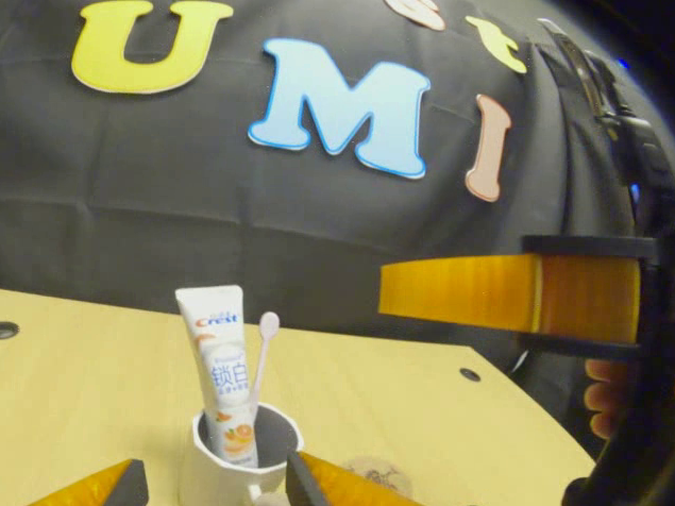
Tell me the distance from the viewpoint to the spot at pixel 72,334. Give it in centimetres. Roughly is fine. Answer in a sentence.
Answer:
The range from the camera to the spot at pixel 72,334 is 38 centimetres.
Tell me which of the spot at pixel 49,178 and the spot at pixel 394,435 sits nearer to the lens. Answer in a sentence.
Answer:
Comparing the spot at pixel 49,178 with the spot at pixel 394,435, the nearer to the camera is the spot at pixel 394,435.
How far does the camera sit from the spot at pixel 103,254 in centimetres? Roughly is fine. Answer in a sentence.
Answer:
In this image, the depth of the spot at pixel 103,254 is roughly 57 centimetres.
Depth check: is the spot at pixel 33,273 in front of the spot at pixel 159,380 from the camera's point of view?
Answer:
No
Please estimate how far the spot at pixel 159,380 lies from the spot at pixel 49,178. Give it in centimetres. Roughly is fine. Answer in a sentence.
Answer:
The actual distance between the spot at pixel 159,380 and the spot at pixel 49,178 is close to 53 centimetres.
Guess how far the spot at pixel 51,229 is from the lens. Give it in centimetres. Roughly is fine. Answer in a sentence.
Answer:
The camera is separated from the spot at pixel 51,229 by 51 centimetres.
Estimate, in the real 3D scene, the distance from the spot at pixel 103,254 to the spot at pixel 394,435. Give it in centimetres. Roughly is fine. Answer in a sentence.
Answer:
A straight line from the spot at pixel 103,254 to the spot at pixel 394,435 would be 65 centimetres long.
